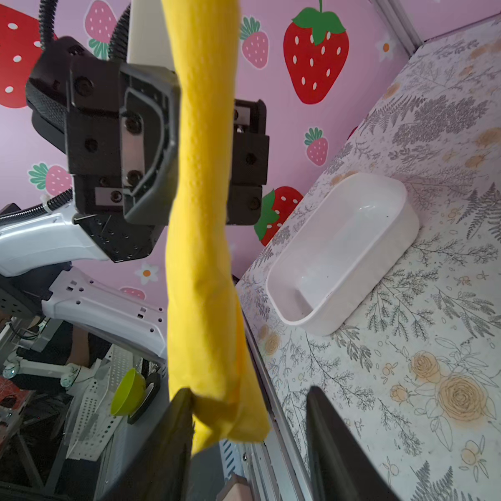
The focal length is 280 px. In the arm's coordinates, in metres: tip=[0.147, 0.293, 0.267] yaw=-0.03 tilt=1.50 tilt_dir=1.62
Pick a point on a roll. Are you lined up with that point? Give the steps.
Roll: at (201, 143)
Going straight down, the gripper lands at: (245, 404)
Gap right in the image ≈ 0.049 m, after correcting for the viewing angle (in raw pixels, the point is left of the landing spot)
Gap up in the image ≈ 0.012 m
Image right, in the arm's axes = (cos(yaw), sin(yaw)) = (cos(-0.03), sin(-0.03)) = (1.000, -0.030)
Image up, in the arm's axes = (-sin(yaw), cos(yaw)) = (0.030, 1.000)
Move = gap right · image right + gap up · image up = 0.049 · (1.000, -0.030) + 0.012 · (0.030, 1.000) = (0.049, 0.011) m
Goal = tip + move = (0.147, 0.293) + (0.049, 0.011) = (0.196, 0.304) m
Length of the move = √(0.049² + 0.011²) = 0.050 m
Lined up (within 0.02 m)? 0.050 ≥ 0.02, so no
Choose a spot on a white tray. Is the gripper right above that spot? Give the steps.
White tray: at (342, 256)
Going straight down, the gripper lands at: (245, 404)
Gap right in the image ≈ -0.014 m, after correcting for the viewing angle (in raw pixels, the point is right of the landing spot)
Gap up in the image ≈ 0.338 m
Image right, in the arm's axes = (cos(yaw), sin(yaw)) = (cos(-0.03), sin(-0.03)) = (1.000, -0.030)
Image up, in the arm's axes = (-sin(yaw), cos(yaw)) = (0.030, 1.000)
Move = gap right · image right + gap up · image up = -0.014 · (1.000, -0.030) + 0.338 · (0.030, 1.000) = (-0.004, 0.338) m
Goal = tip + move = (0.147, 0.293) + (-0.004, 0.338) = (0.143, 0.631) m
Length of the move = √((-0.004)² + 0.338²) = 0.338 m
Lined up (within 0.02 m)? 0.338 ≥ 0.02, so no
